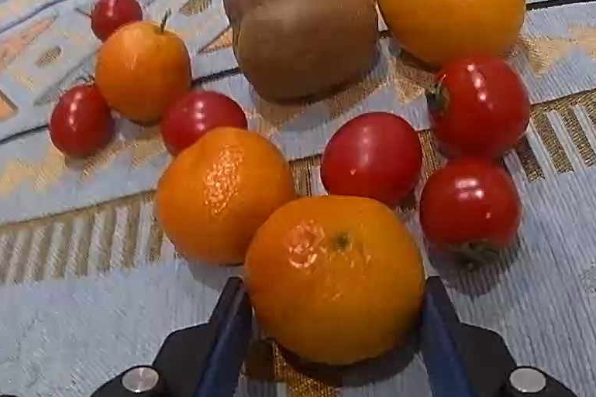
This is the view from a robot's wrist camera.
Prompt: The gripper's maximum opening is 0.02 meters. Is the large orange seen at (332,267) too wide to go between the fingers? (yes/no)
Response: Yes.

Prompt: Image-space vertical direction needed to move the brown kiwi fruit seen at (302,15) onto the large orange seen at (332,267): up or down?
Response: Down.

Prompt: If the brown kiwi fruit seen at (302,15) were pushed to the large orange seen at (332,267), would it move closer to the viewer or farther from the viewer?
Response: Closer.

